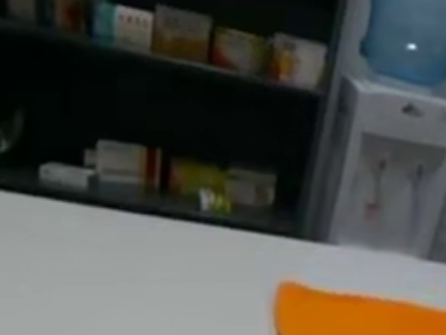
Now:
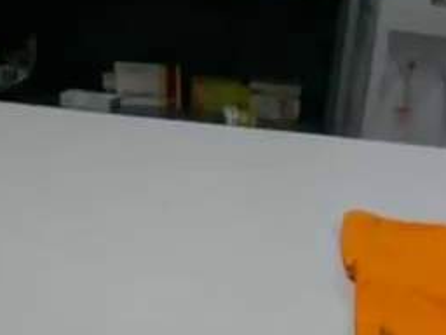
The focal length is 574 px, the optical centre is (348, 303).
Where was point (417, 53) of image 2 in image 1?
[388, 154]
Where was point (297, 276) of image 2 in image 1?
out of view
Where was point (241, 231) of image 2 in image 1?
[195, 333]
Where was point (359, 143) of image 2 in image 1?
[321, 248]
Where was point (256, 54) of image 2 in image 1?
[236, 143]
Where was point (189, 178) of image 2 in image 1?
[150, 276]
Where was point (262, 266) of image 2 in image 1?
out of view
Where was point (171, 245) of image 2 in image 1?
out of view
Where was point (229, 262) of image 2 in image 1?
out of view
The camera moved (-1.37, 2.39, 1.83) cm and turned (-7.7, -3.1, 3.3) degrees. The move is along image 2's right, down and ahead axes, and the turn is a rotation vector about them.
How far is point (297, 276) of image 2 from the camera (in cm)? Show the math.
In image 1: out of view, so can't triangulate
Depth ≈ 39.1 cm
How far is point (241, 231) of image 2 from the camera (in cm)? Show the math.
In image 1: (195, 333)
Lens distortion: small
With the camera's turn undone = (195, 333) rotated by (7.7, 3.1, -3.3) degrees = (227, 264)
Disparity in y = 264 − 231 = 33 px
Pixels from centre = 264 − 303 = -39 px
Depth = (focal length × move down − pixels from centre × move ahead) / disparity = (574 × 2.39 − (-39) × 1.83) / 33 = (1371.86 − (-71.37)) / 33 = 1443.23 / 33 = 43.7 cm
